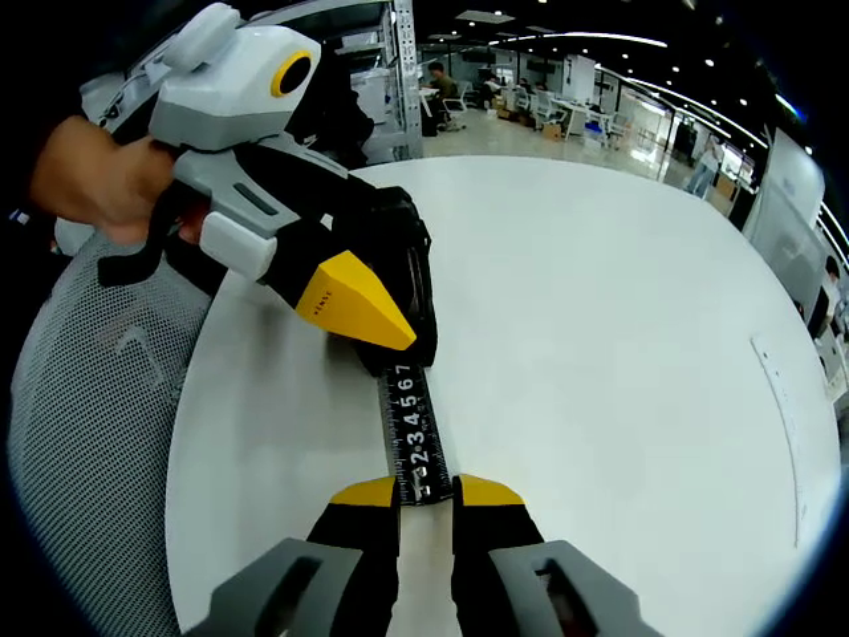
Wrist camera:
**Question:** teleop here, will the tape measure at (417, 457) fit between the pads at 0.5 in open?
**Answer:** no

